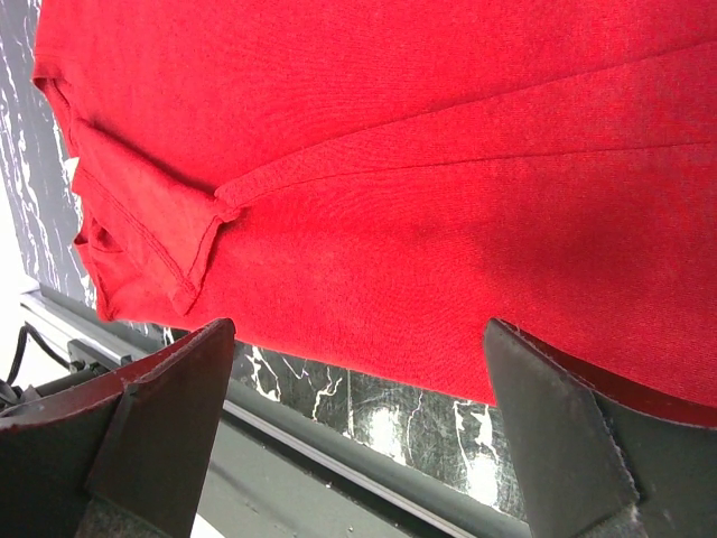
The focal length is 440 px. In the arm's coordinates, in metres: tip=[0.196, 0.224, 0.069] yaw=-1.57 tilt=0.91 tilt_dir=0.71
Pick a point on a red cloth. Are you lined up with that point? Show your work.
Red cloth: pixel (362, 179)
Spot straight below the gripper: (436, 297)
Error right in the picture: about -0.038 m
Error up in the picture: about 0.049 m
Picture right, in the arm's axes = (cos(yaw), sin(yaw)) = (cos(-1.57), sin(-1.57)) = (0.001, -1.000)
Picture up, in the arm's axes = (-sin(yaw), cos(yaw)) = (1.000, 0.001)
Move = error right * picture right + error up * picture up = -0.038 * (0.001, -1.000) + 0.049 * (1.000, 0.001) = (0.049, 0.038) m
Target = tip + move = (0.196, 0.224) + (0.049, 0.038) = (0.245, 0.262) m
Distance to move = sqrt(0.049^2 + 0.038^2) = 0.062 m
Lined up (within 0.02 m)? 0.062 >= 0.02, so no
